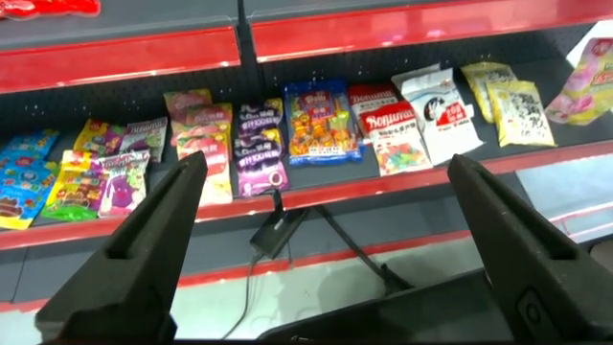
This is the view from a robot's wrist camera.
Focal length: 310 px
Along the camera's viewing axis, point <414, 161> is 705 millimetres out.
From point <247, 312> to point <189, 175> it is 1018 millimetres.
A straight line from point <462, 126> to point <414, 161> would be 148 millimetres long.
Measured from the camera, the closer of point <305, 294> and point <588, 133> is point <588, 133>.
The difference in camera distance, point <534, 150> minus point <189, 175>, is 621 millimetres.
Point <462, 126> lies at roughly 725 millimetres from the camera.
